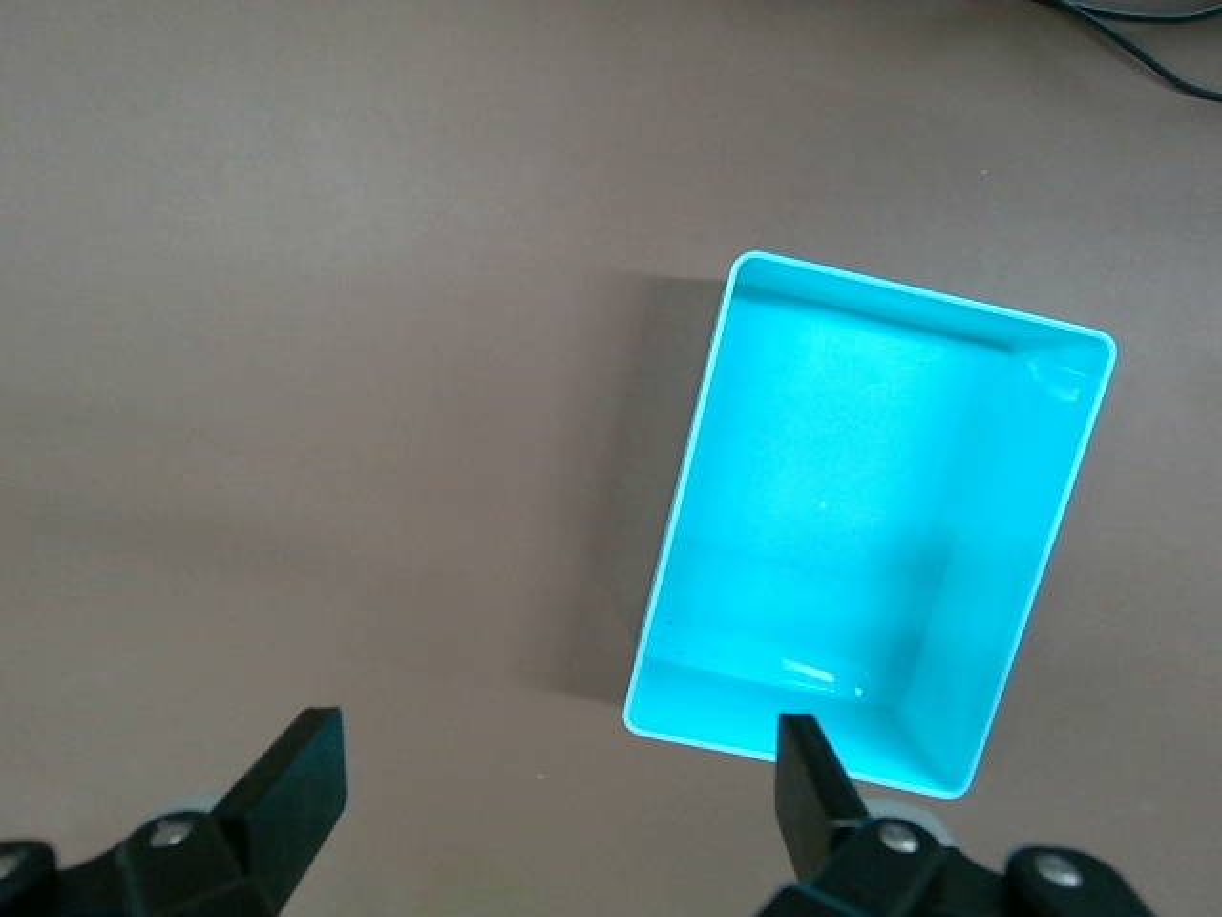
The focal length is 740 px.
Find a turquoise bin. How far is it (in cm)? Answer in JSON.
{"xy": [888, 438], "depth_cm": 55.6}
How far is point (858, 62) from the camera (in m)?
0.514
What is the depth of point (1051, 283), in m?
0.537
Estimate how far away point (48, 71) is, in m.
0.527
